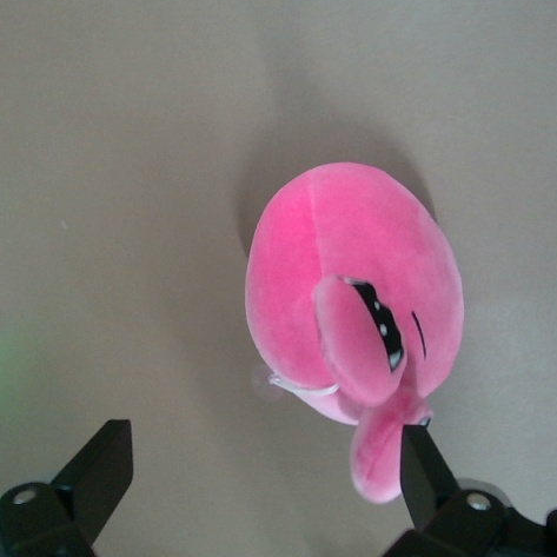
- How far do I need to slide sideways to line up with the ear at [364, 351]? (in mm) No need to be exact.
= right 40
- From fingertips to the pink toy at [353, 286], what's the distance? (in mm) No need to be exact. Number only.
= 83
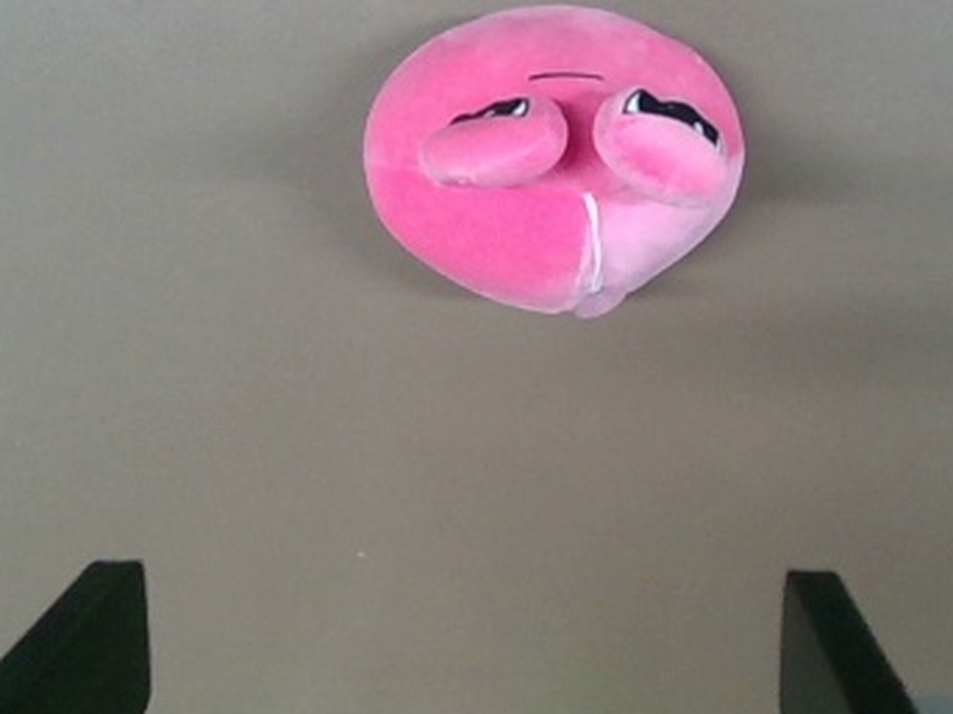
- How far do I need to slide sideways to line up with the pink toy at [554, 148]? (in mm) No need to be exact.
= right 18
